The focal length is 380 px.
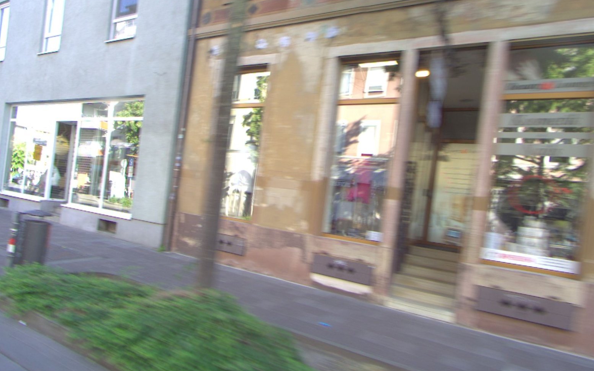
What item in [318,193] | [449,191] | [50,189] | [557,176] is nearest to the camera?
[318,193]

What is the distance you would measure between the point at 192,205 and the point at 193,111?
6.35ft

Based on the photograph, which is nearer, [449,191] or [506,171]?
[449,191]

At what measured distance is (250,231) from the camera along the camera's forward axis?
275 inches

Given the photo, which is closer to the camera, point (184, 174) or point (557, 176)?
point (184, 174)

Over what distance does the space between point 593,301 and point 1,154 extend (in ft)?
49.3

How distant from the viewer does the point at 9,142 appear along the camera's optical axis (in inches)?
468

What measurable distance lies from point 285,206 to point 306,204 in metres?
0.42

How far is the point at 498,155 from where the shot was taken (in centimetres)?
547

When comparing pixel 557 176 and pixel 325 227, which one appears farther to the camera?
pixel 557 176

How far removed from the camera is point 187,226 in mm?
7777

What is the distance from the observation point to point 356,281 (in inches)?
232

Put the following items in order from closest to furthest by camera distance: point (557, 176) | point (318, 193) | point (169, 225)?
point (318, 193), point (169, 225), point (557, 176)

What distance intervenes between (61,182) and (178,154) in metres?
7.27

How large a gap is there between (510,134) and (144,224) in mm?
7096

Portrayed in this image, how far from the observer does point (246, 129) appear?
968 cm

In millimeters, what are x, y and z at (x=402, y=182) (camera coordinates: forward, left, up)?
(5863, -1594, 44)

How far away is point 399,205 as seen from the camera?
5853mm

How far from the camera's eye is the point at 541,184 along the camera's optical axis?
995 centimetres

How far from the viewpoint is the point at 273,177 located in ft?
22.7

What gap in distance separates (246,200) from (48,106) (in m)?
6.91

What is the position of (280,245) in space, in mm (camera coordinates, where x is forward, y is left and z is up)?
(6653, 291, -1025)

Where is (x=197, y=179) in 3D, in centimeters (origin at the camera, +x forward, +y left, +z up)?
(779, 207, 12)
